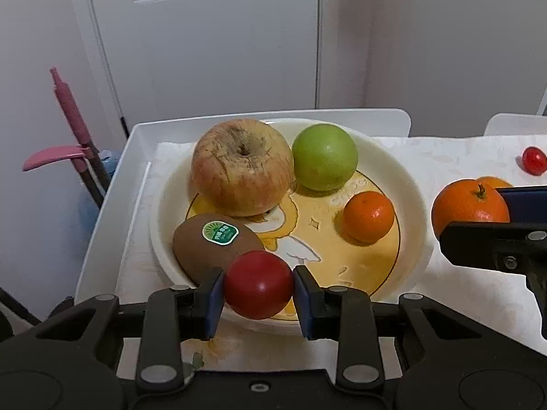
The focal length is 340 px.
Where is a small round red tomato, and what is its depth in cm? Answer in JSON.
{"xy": [259, 284], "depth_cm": 13.5}
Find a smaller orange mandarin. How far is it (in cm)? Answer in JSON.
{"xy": [369, 216], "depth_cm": 22.1}
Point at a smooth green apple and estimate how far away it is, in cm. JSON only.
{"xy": [324, 156], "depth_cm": 24.6}
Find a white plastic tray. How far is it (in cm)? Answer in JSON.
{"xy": [113, 210], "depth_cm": 23.5}
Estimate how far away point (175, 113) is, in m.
1.254
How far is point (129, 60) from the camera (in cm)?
107.5
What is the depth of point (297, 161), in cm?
25.5
